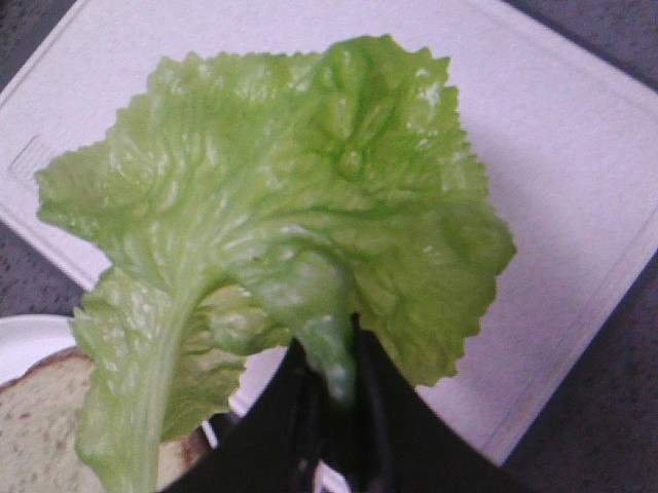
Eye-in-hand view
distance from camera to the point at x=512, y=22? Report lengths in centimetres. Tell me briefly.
Somewhere near 24.2 cm.

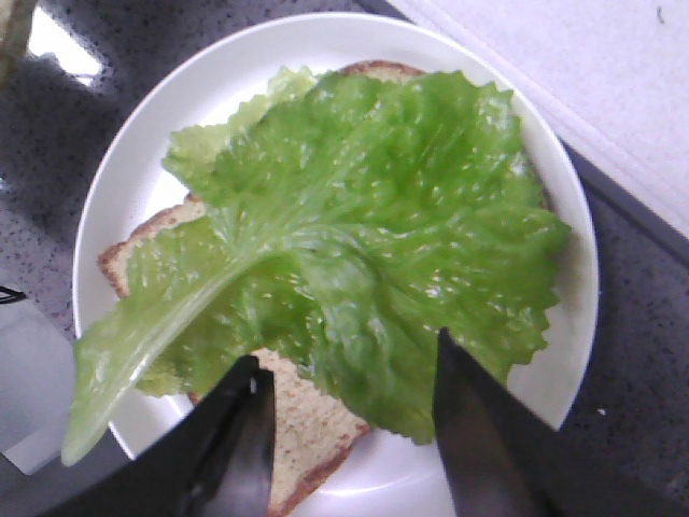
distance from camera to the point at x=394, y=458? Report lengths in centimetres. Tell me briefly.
Somewhere near 18.5 cm.

